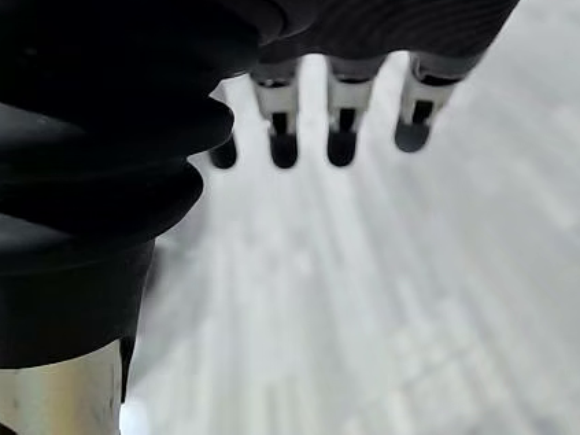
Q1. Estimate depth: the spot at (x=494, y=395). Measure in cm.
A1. 58.5

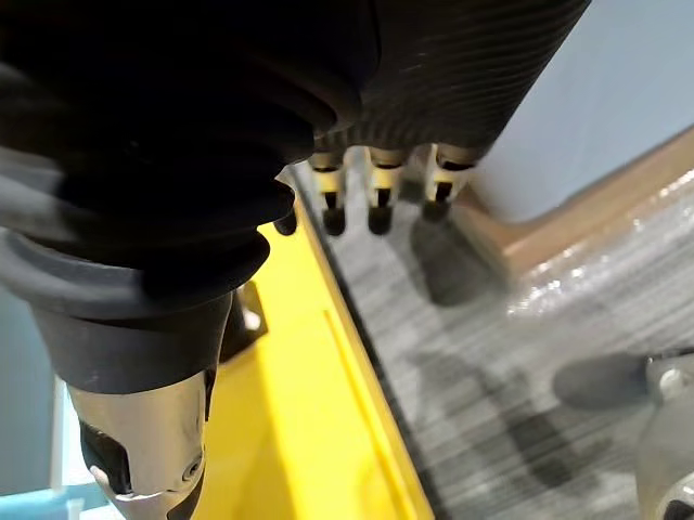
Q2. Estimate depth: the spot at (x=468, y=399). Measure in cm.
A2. 55.3

